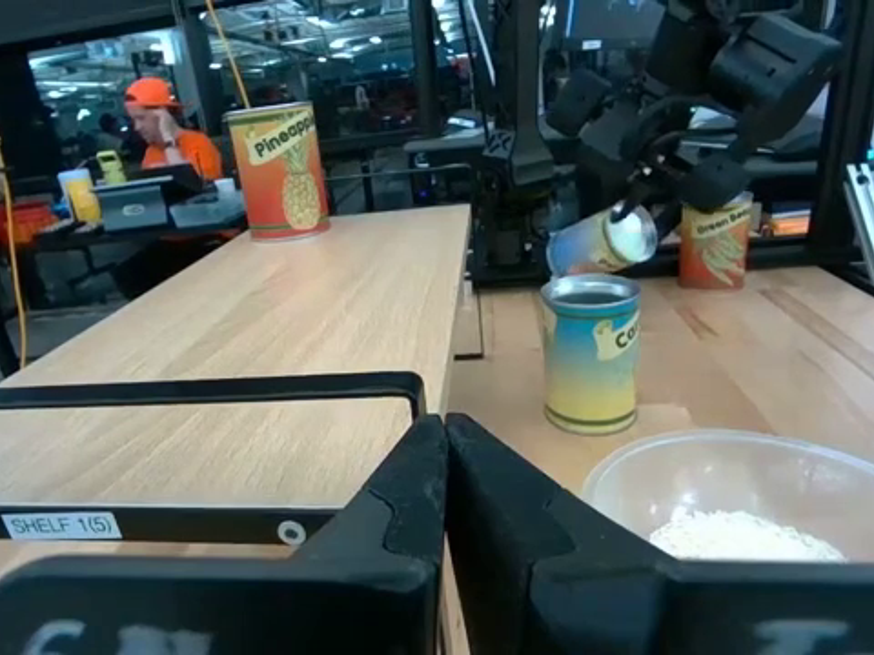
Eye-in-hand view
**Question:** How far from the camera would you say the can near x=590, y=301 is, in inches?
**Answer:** 16

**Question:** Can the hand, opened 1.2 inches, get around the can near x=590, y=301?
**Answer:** No

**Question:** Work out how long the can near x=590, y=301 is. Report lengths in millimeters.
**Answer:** 114

